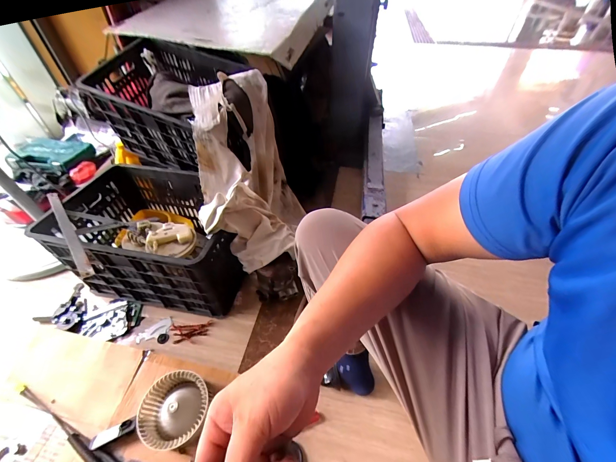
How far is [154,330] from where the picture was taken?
79.1 cm

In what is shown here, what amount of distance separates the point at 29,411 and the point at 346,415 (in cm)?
75.8

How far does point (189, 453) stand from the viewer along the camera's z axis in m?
0.582

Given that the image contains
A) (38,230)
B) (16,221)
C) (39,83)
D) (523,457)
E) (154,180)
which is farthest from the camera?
(39,83)

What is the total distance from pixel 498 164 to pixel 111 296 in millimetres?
1049

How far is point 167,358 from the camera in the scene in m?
0.703

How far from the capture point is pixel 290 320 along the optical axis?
0.809m

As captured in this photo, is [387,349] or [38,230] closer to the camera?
[387,349]

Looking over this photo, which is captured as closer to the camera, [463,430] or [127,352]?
[463,430]

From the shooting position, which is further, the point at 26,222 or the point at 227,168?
the point at 26,222

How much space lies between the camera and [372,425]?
63.0 cm

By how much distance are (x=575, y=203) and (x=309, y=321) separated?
22.9 centimetres

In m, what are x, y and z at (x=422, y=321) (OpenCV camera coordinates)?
(0.163, 0.129, 0.383)

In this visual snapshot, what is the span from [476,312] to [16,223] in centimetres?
149.5

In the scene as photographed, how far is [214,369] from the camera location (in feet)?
2.259

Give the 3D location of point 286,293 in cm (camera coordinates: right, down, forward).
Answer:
(-6.6, 19.8, 84.0)

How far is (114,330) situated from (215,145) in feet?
2.001

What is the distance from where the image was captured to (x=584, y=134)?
0.183 m

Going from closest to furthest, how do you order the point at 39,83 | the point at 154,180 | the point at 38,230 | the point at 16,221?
the point at 38,230, the point at 154,180, the point at 16,221, the point at 39,83

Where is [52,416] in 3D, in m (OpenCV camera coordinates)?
(-0.605, 0.440, 0.635)

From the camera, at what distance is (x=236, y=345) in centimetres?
76.0

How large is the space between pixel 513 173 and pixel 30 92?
2.031 m

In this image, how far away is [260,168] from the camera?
35.79 inches
